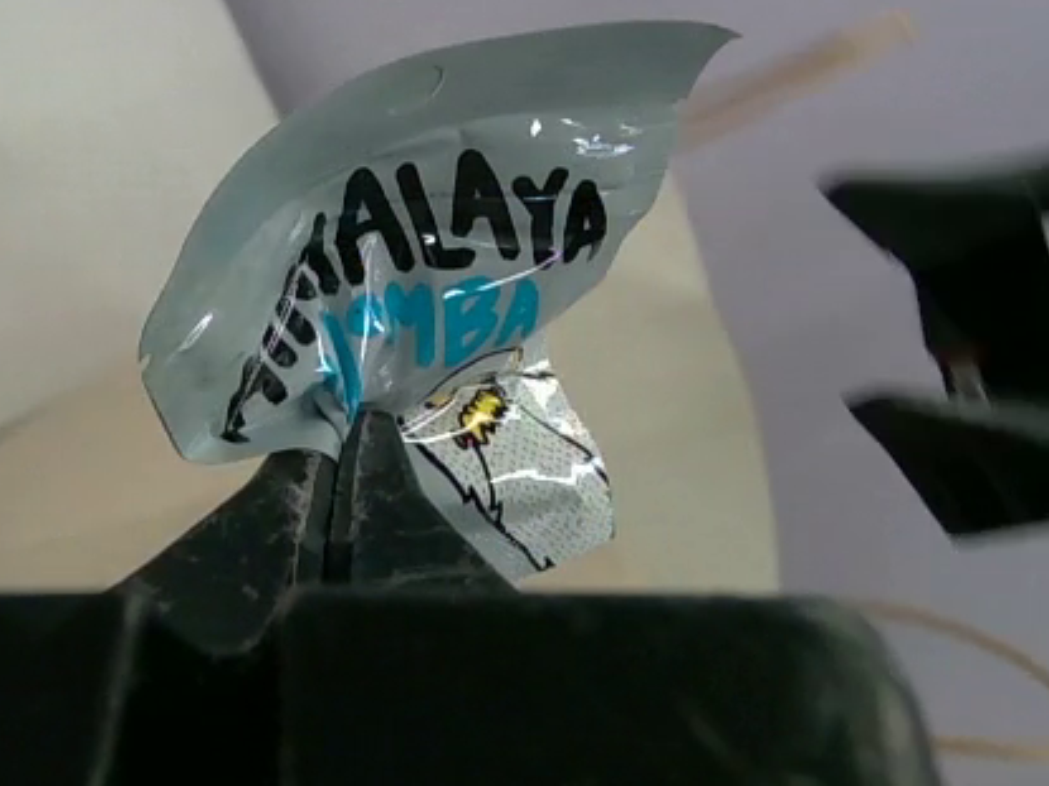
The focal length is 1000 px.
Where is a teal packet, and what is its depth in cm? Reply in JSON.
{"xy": [372, 261], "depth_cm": 14.7}
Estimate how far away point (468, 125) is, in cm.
14.9
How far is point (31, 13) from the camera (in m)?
0.598
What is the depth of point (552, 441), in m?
0.164
